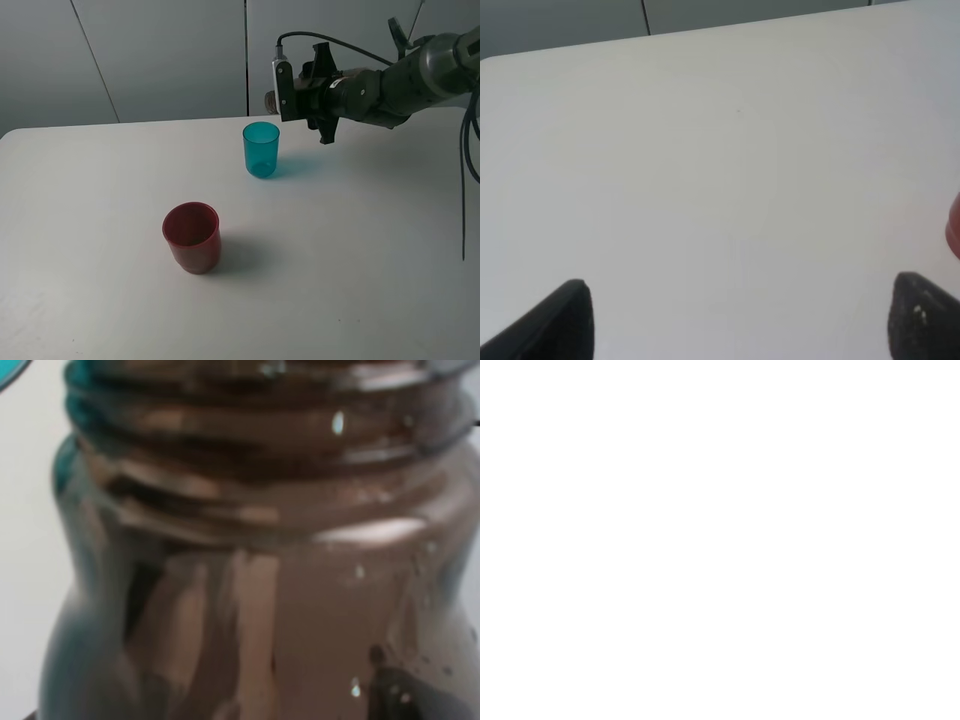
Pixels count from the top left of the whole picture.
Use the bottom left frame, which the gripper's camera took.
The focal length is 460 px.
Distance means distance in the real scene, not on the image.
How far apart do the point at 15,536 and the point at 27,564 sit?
16 mm

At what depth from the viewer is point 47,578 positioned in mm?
237

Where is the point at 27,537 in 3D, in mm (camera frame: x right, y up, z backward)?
(-105, 2, -224)

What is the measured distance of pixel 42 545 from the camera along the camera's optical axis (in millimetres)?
234

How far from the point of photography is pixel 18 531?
22.0cm

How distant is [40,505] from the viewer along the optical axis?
0.230 metres

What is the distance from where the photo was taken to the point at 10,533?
0.708 feet

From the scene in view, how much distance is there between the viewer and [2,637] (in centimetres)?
22.0

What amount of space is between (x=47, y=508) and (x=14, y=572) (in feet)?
0.117

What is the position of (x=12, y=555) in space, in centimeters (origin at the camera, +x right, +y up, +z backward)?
(-10.9, -0.7, -21.8)

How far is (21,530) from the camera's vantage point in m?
0.221

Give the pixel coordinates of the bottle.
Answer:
[256, 586]

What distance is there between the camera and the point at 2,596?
8.58 inches
